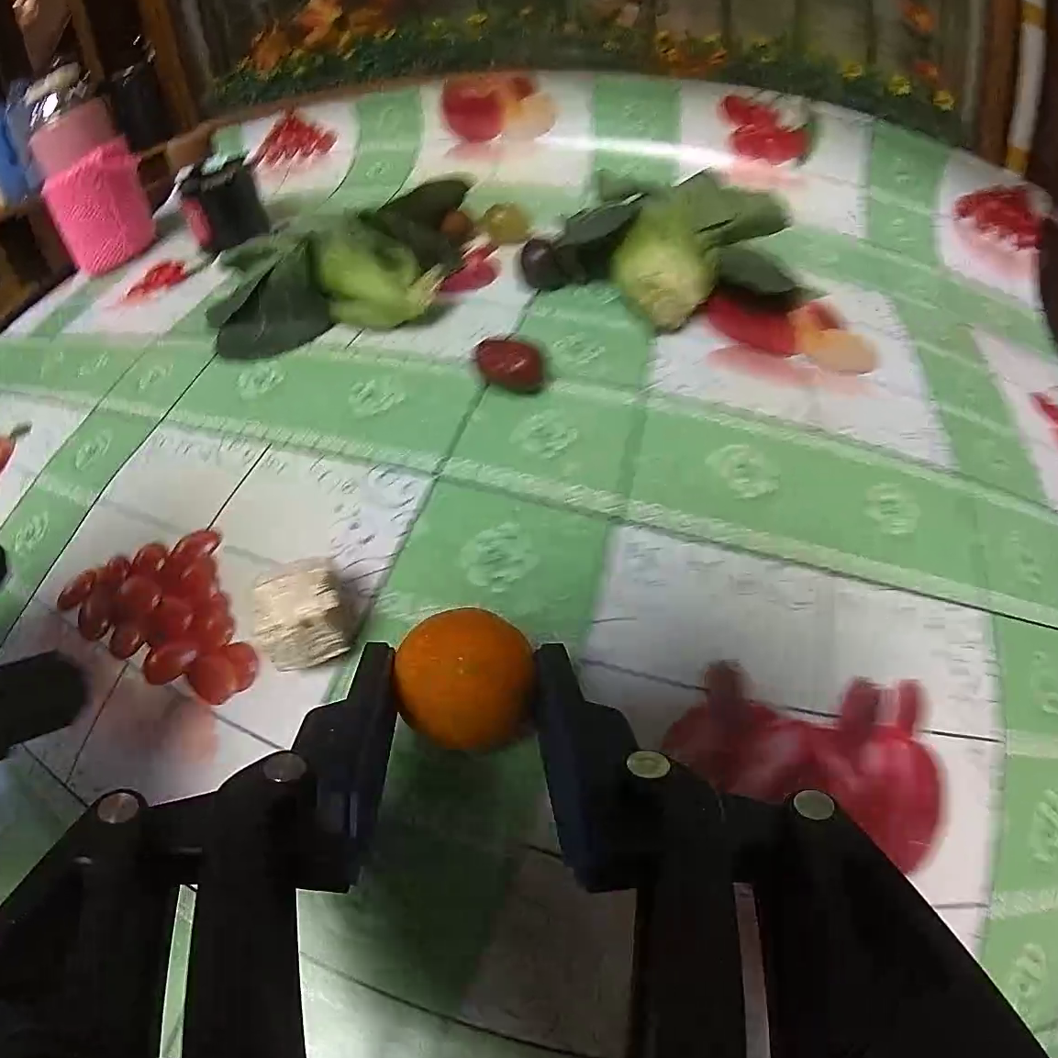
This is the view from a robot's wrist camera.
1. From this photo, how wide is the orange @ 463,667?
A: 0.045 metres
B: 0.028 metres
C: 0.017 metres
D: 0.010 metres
B
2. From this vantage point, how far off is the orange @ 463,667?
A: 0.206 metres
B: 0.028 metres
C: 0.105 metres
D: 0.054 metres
C
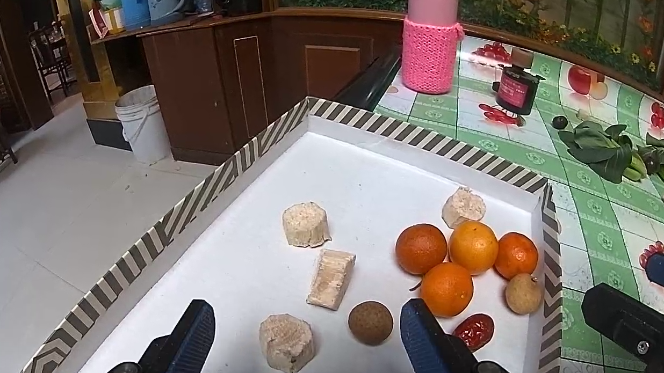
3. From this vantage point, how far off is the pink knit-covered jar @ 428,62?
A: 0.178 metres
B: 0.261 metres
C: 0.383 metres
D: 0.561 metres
C
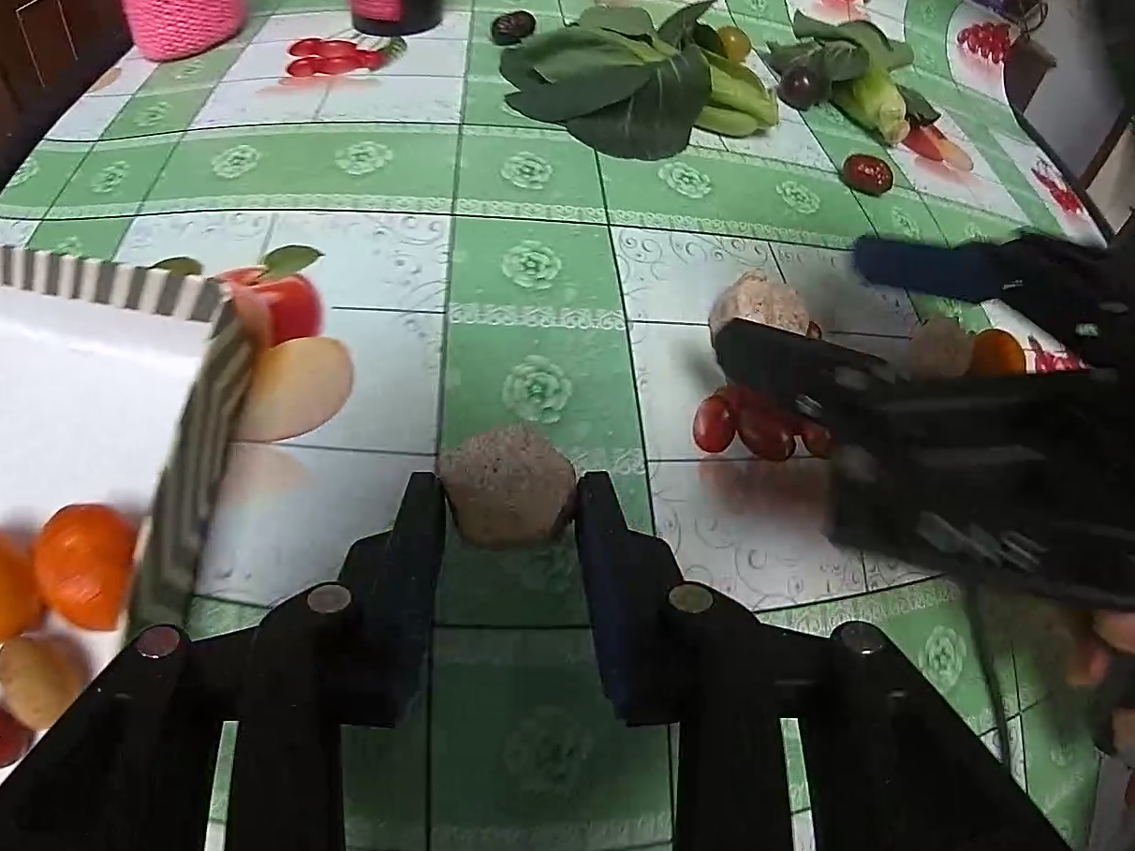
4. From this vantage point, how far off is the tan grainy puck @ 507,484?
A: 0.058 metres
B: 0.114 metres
B
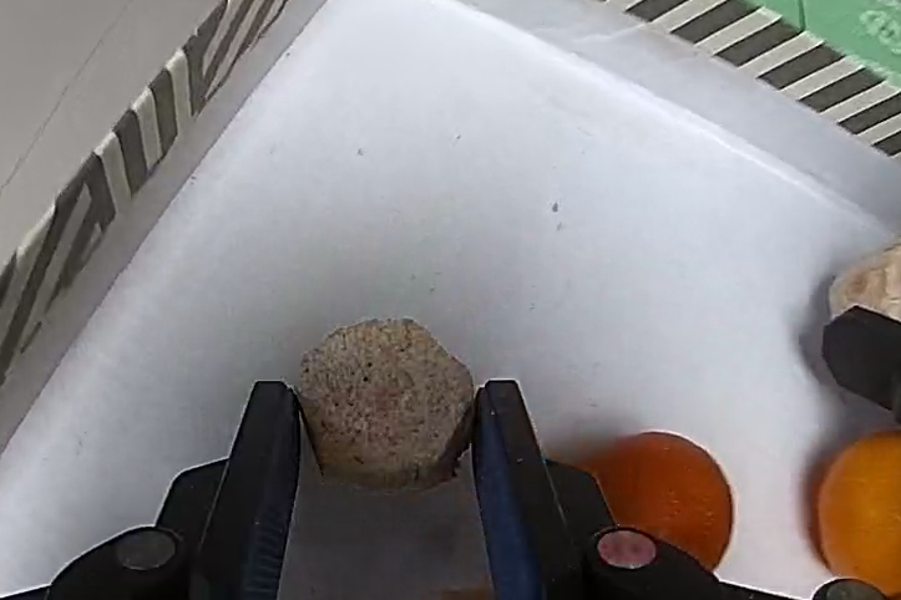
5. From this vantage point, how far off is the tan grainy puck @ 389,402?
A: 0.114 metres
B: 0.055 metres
A
